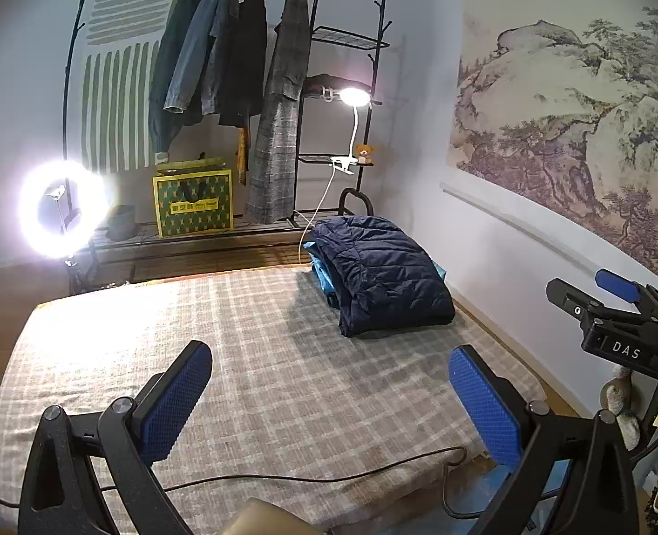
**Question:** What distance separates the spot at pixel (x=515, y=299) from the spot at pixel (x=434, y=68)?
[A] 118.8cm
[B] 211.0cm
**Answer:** A

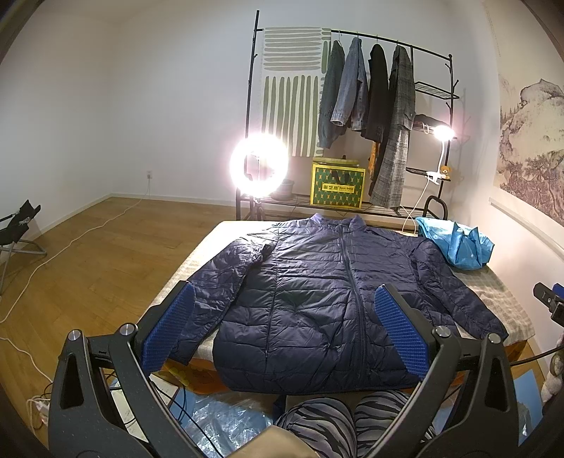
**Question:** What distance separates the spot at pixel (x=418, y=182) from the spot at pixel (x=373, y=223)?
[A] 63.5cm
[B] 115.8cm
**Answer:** A

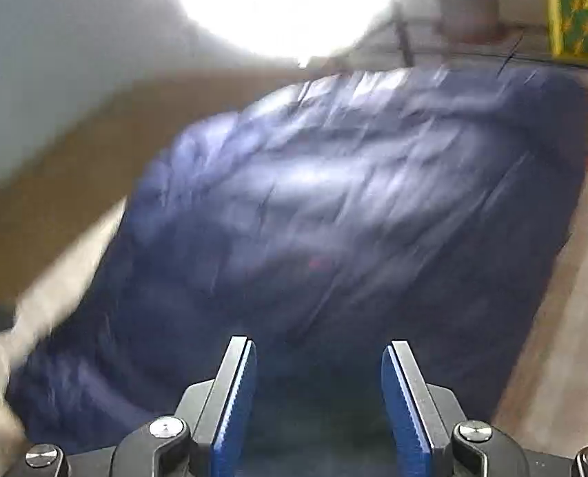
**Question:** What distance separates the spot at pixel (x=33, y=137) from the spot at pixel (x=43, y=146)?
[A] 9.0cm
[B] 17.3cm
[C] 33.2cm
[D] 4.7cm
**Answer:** A

